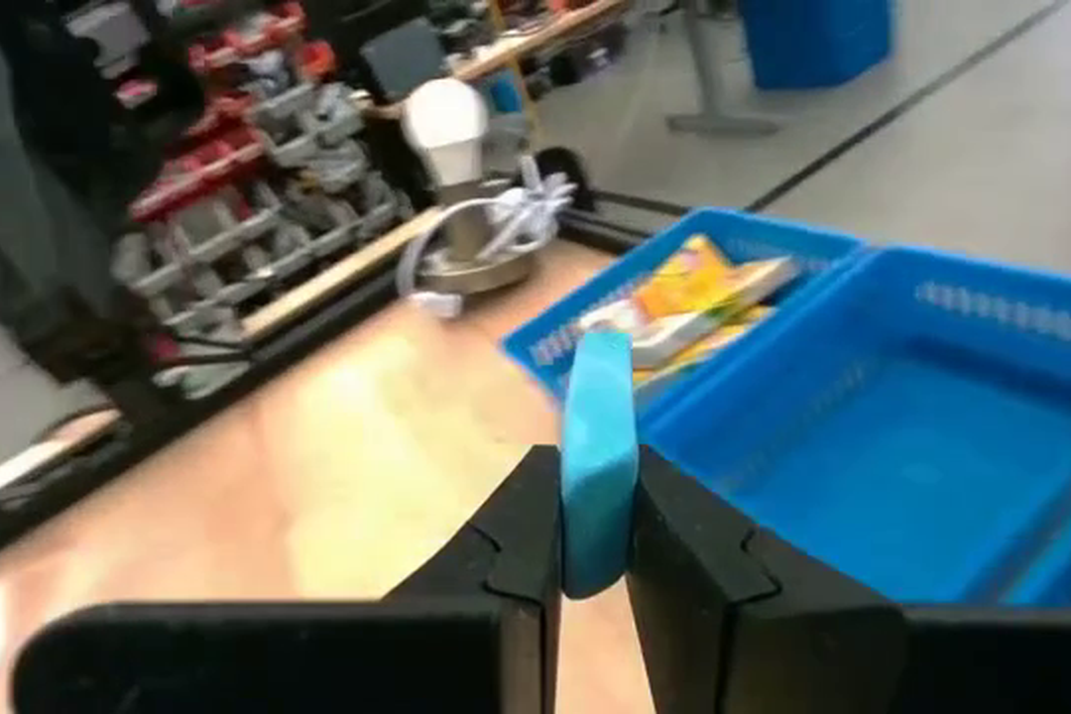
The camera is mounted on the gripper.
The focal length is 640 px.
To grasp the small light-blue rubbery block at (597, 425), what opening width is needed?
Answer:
~0.4 inches
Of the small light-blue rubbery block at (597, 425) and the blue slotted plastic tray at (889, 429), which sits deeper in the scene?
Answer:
the blue slotted plastic tray
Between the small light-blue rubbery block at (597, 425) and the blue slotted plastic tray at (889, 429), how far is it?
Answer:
~9.0 inches
